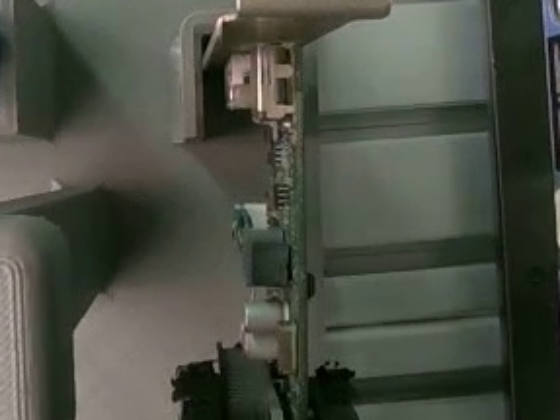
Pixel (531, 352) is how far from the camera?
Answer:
0.226 m
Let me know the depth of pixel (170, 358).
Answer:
0.225 m
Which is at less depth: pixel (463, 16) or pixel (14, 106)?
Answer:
Pixel (14, 106)
